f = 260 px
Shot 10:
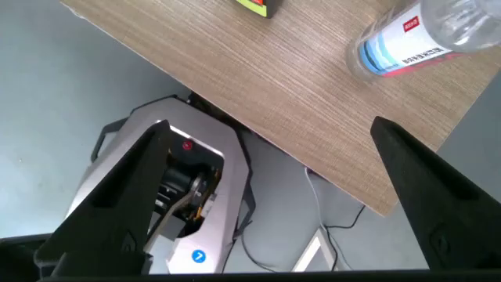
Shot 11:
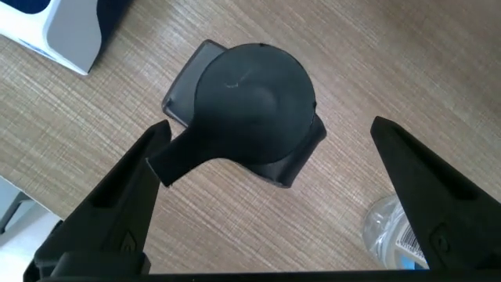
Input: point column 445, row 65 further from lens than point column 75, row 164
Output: yes
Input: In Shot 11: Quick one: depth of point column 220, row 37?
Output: Looks like 8.0 in.
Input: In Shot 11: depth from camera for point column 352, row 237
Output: Depth: 8.4 in.
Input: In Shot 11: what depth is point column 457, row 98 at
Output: Looks like 8.9 in.
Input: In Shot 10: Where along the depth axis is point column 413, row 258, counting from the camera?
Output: 46.1 in.
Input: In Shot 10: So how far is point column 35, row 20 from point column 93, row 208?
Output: 54.5 in or so.
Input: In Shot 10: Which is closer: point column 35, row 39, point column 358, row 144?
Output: Point column 358, row 144 is closest.
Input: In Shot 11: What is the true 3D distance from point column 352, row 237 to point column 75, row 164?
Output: My estimate is 8.9 in.
